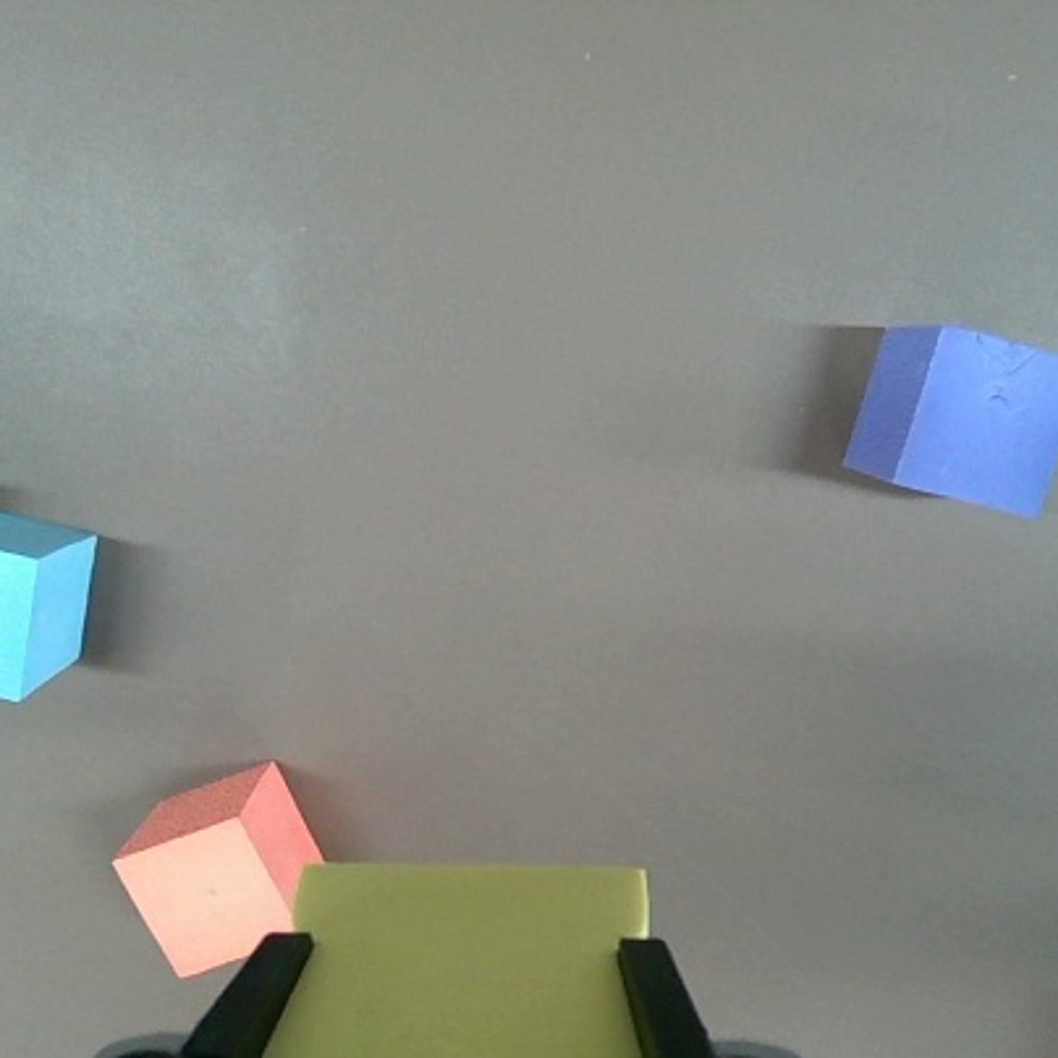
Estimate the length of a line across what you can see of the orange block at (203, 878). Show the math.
Physical size ~ 8.0 cm
Opposite edges: (139, 912), (307, 826)
Size in the image = sqrt((307 - 139)**2 + (912 - 826)**2) = 189 px
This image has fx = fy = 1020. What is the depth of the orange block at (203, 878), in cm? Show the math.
Distance from the camera = focal length * physical size / size in the image = 1020 * 8.0 / 189 = 43.2 cm
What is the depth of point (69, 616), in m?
0.435
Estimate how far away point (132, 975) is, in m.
0.505
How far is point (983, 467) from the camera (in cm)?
38.4
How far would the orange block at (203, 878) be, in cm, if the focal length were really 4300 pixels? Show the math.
Distance from the camera = focal length * physical size / size in the image = 4300 * 8.0 / 189 = 182.0 cm
